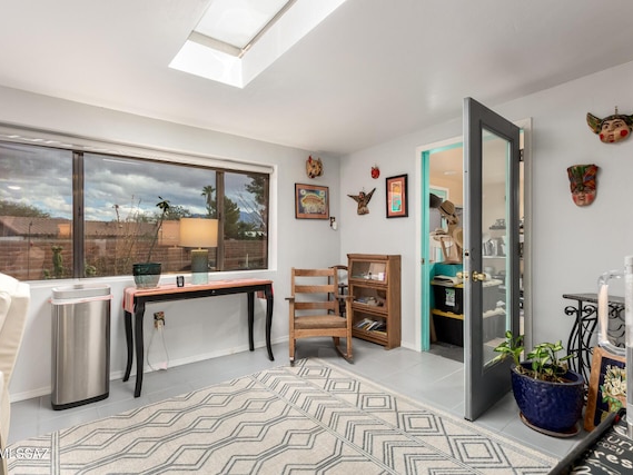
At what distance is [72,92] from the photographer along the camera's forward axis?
97.6 inches

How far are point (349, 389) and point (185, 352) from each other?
5.30 feet

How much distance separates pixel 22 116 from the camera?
94.8 inches

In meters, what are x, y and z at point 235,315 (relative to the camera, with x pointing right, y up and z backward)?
(-0.86, -0.82, -3.51)

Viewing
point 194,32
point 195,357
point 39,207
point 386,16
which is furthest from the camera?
point 195,357

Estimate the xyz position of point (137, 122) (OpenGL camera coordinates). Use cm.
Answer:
(-158, 101, -291)

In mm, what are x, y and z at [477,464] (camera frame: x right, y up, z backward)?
(830, -1171, -1749)

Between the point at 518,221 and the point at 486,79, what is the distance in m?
1.07

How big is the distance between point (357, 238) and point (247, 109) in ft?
6.79

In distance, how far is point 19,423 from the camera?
2.12 m

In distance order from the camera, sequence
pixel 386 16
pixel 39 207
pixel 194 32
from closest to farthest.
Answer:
pixel 386 16 < pixel 194 32 < pixel 39 207

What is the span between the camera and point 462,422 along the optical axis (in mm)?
2152

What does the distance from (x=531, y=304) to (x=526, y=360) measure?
0.45 metres

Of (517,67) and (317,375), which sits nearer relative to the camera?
(517,67)

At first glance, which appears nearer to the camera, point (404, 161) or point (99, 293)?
point (99, 293)

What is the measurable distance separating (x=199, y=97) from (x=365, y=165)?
2.14m

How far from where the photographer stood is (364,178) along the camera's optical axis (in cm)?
412

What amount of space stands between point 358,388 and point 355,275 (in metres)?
1.56

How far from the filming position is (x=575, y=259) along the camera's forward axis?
2405 millimetres

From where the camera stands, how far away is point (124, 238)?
3.00 m

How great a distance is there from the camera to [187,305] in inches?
126

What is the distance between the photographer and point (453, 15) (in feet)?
5.59

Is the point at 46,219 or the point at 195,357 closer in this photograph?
the point at 46,219
